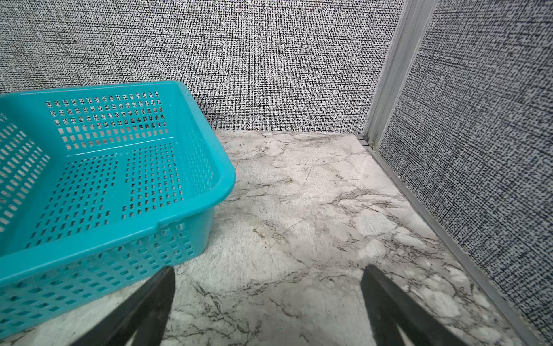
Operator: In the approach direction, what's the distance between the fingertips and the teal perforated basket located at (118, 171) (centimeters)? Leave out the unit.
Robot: 22.5
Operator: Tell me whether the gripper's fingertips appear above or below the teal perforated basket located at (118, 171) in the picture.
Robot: below
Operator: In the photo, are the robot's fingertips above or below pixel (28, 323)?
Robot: above
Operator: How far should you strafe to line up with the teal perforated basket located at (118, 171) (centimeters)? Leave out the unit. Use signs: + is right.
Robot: -25.8
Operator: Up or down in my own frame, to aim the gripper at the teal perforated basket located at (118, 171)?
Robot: down
